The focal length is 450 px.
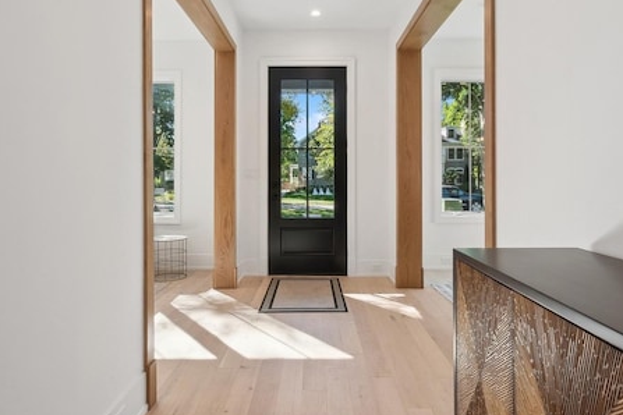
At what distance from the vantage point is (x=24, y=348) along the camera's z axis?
1226 millimetres

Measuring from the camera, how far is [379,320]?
346 centimetres

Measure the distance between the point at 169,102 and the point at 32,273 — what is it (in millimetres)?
4491

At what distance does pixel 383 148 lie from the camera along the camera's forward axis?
4.89 m

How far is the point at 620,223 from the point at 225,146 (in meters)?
3.62

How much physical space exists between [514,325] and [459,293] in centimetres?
39

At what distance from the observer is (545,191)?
1.63 m

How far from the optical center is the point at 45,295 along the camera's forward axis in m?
1.32

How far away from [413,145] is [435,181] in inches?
41.2

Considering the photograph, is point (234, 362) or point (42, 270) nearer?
point (42, 270)

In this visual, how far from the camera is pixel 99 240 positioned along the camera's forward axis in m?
1.66

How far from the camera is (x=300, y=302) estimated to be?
3933mm

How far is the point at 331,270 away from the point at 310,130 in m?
1.56

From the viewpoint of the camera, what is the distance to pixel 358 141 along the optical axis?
487 centimetres

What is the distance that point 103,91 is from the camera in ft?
5.41

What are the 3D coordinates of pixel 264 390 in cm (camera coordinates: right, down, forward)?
(-24, 90, 232)

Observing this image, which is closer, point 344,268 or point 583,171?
point 583,171

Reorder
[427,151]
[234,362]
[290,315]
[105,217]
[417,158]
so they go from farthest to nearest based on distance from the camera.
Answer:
[427,151]
[417,158]
[290,315]
[234,362]
[105,217]

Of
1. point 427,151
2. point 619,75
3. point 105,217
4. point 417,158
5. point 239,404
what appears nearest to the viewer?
point 619,75

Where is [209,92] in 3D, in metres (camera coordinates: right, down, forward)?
(-1.21, -1.37, 5.29)

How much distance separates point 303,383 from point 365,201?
2.81 metres

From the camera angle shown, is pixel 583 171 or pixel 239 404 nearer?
pixel 583 171

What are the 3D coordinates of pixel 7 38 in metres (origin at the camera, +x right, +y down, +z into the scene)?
(-0.77, -0.43, 1.11)
